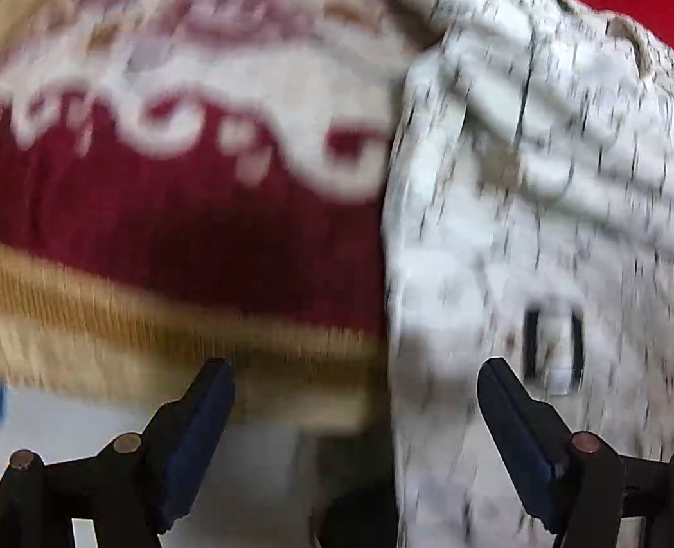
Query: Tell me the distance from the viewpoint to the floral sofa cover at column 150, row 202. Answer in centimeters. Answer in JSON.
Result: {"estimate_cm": 17.9}
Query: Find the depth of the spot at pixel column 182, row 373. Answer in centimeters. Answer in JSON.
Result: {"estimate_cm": 21.8}
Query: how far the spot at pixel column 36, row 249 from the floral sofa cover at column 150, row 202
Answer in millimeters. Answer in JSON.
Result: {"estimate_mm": 82}
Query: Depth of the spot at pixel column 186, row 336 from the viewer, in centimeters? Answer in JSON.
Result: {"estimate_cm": 19.7}
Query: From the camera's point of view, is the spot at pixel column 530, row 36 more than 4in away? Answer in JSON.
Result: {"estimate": true}
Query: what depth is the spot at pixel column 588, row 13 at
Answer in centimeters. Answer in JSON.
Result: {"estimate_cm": 33.0}
